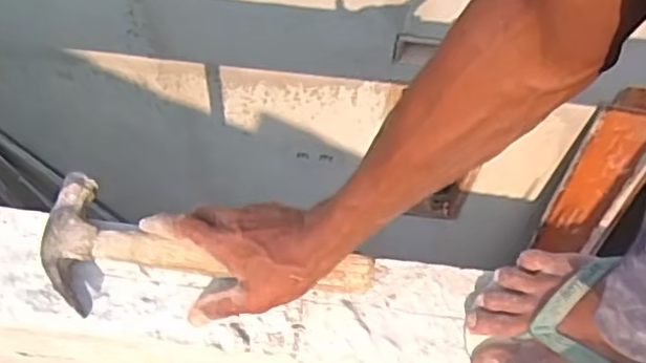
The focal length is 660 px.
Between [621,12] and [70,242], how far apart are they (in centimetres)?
47.6

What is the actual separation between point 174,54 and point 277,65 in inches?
16.21

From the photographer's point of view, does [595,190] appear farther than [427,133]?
Yes

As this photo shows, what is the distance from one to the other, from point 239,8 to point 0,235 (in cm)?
183.2

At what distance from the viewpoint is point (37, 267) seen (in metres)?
0.602

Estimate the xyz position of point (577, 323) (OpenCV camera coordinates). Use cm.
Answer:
(20.5, 11.5, 53.0)

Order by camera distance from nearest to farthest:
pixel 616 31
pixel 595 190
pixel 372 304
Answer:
pixel 616 31 < pixel 372 304 < pixel 595 190

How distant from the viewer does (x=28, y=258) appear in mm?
604

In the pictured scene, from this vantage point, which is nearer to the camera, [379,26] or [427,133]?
[427,133]

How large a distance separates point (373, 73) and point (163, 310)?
2.074 metres

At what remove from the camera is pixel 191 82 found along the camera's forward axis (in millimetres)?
2738

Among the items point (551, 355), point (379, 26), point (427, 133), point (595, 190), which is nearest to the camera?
point (427, 133)

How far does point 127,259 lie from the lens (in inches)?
23.05

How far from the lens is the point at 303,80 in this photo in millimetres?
2643

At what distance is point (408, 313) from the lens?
587 millimetres

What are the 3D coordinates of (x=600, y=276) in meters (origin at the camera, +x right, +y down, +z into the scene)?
(0.233, 0.080, 0.553)

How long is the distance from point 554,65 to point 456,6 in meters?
1.866

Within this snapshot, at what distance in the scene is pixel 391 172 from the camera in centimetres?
45.1

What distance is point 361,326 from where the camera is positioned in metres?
0.580

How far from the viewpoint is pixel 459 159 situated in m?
0.435

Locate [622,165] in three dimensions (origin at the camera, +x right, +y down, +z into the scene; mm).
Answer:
(1207, -66, 2650)

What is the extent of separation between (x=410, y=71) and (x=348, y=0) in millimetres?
460
